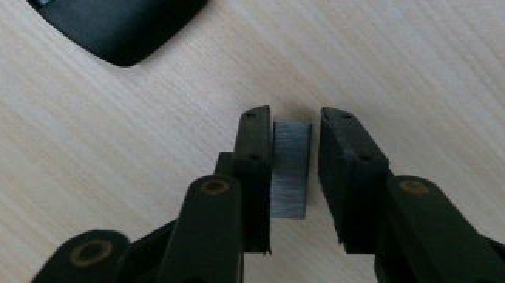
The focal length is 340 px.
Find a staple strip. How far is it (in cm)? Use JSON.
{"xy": [291, 167], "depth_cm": 9.7}
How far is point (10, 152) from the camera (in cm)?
12.6
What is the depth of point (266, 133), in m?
0.08
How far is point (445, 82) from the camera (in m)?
0.11
